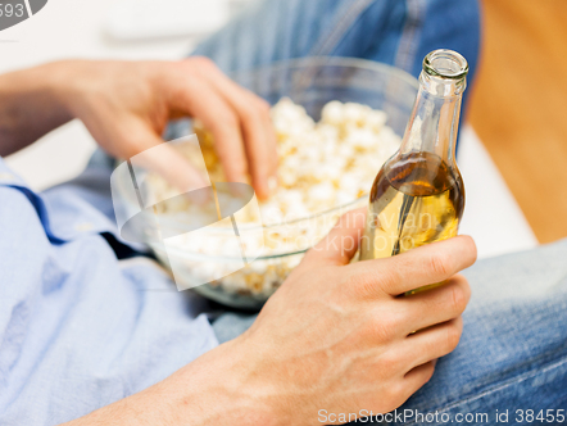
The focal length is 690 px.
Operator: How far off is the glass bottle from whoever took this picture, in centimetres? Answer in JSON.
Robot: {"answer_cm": 36.7}
